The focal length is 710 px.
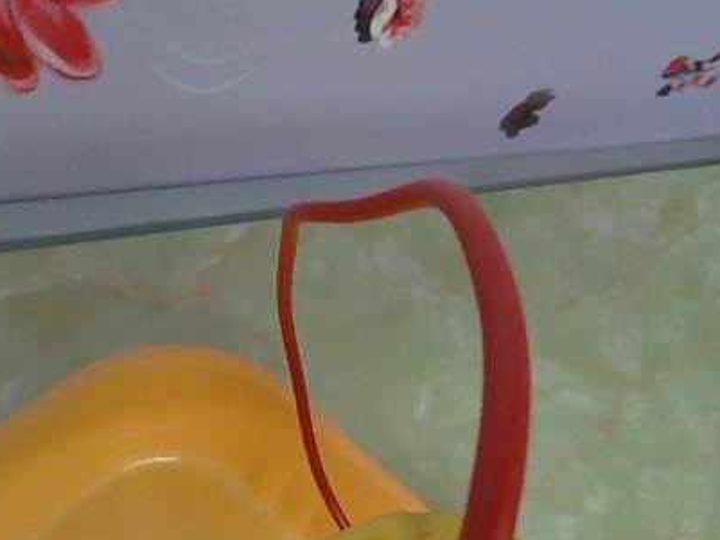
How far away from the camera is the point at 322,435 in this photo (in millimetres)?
232

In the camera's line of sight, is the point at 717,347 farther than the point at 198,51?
Yes

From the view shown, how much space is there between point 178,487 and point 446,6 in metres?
0.250

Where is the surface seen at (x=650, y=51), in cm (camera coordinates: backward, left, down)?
(-44.1, -18.7, -14.1)

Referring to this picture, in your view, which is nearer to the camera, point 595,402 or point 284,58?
point 284,58

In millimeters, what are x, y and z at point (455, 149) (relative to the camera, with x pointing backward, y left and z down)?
(-448, -61, -77)

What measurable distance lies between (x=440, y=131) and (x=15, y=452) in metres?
0.299

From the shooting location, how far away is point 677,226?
0.464m

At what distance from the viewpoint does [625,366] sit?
37.9 centimetres

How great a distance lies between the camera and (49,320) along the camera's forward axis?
296 mm

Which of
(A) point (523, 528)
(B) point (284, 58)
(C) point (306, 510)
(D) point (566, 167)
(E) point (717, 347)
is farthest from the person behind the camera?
(D) point (566, 167)

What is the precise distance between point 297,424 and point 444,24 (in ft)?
0.720

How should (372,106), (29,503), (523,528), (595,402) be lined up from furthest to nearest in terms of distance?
(372,106), (595,402), (523,528), (29,503)

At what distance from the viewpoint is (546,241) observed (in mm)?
416

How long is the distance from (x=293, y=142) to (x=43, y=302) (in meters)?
0.152

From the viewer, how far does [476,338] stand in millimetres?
358

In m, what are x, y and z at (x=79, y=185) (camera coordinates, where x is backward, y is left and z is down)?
(-0.351, 0.135, -0.041)

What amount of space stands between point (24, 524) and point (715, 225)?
45.0 centimetres

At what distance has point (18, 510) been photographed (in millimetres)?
228

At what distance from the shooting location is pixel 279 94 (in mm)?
351

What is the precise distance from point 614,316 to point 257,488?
23.4 centimetres

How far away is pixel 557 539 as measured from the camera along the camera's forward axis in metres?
0.307
